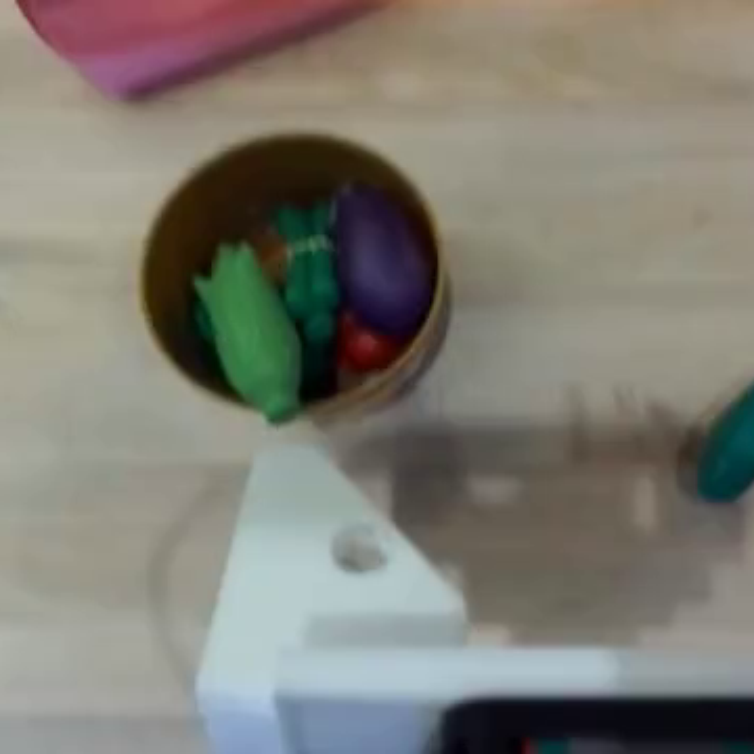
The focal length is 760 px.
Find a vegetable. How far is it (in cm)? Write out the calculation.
Location: (386, 271)
Endpoints: (375, 189), (393, 338)
Size in pixels = √((393 - 375)² + (338 - 189)²) = 150 px
Real size ≈ 7.9 cm
Distance = focal length × real size / size in pixels = 760 × 7.9 / 150 = 40.0 cm
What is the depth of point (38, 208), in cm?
49.1
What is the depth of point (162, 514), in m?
0.434
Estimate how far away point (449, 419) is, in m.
0.445
